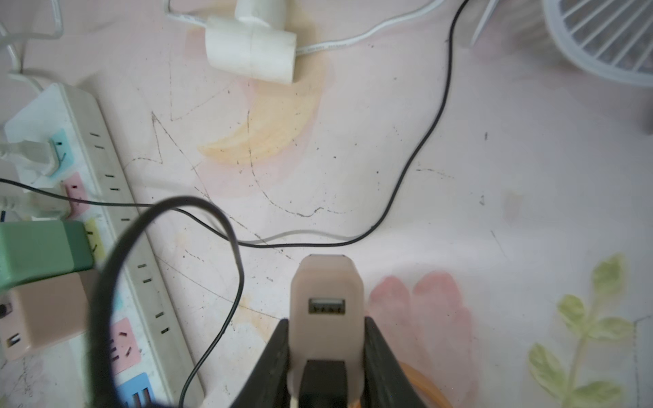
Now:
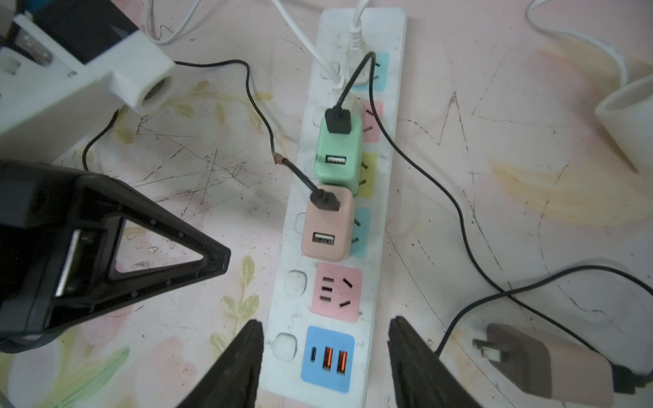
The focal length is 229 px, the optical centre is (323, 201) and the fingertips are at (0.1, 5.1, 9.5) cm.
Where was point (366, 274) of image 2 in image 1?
[130, 317]
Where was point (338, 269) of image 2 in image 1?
[114, 328]
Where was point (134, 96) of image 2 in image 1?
out of view
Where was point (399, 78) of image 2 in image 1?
[83, 140]
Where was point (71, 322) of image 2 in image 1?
out of view
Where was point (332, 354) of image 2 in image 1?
[138, 397]
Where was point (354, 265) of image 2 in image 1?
[120, 316]
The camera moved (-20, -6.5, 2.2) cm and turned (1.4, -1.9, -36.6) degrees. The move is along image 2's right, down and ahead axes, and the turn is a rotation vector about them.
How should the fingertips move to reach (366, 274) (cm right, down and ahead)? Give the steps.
Same point in image 1: (130, 317)
Lens distortion: small
Corrected for the turn = (130, 317) rotated by (-1.4, 1.9, 36.6) degrees = (110, 187)
Shift in x = 110 - 366 = -256 px
Pixels from centre = 110 - 323 = -213 px
Depth = (focal length × move right - pixels from centre × move ahead) / shift = (229 × (-20) - (-213) × 2.2) / (-256) = (-4580 - (-468.6)) / (-256) = -4111.4 / (-256) = 16.1 cm
Right of the camera ≈ 3.1 cm
Down from the camera ≈ 4.8 cm
Offset = (right, down, depth) - fingertips = (3.1, 4.8, 16.1) - (0.1, 5.1, 9.5) = (3.0, -0.3, 6.6) cm
Between the fingers? no
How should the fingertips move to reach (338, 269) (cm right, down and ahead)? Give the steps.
Same point in image 1: (114, 328)
Lens distortion: small
Corrected for the turn = (114, 328) rotated by (-1.4, 1.9, 36.6) degrees = (91, 186)
Shift in x = 91 - 338 = -247 px
Pixels from centre = 91 - 323 = -232 px
Depth = (focal length × move right - pixels from centre × move ahead) / shift = (229 × (-20) - (-232) × 2.2) / (-247) = (-4580 - (-510.4)) / (-247) = -4069.6 / (-247) = 16.5 cm
Right of the camera ≈ 1.1 cm
Down from the camera ≈ 4.6 cm
Offset = (right, down, depth) - fingertips = (1.1, 4.6, 16.5) - (0.1, 5.1, 9.5) = (1.0, -0.5, 7.0) cm
Between the fingers? no
